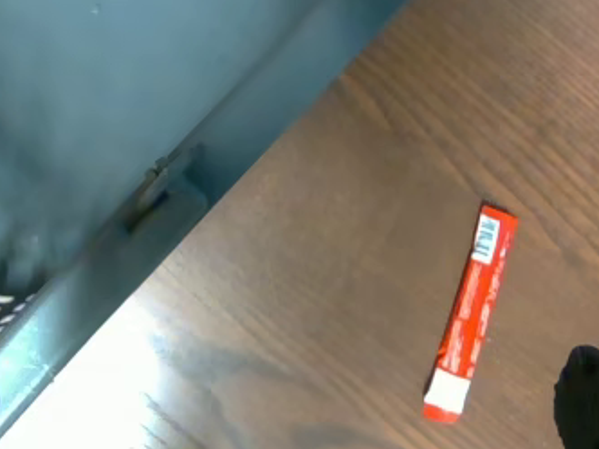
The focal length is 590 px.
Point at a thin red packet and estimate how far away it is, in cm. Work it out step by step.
Location: (462, 341)
Endpoints: (438, 421), (502, 211)
Span in the image = √((502 - 438)² + (421 - 211)²) = 220 px
Real span ≈ 16.1 cm
Depth = focal length · real span / span in the image = 590 · 16.1 / 220 = 43.2 cm
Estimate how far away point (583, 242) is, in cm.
44.4
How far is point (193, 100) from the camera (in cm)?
41.8
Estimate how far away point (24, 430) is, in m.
0.396
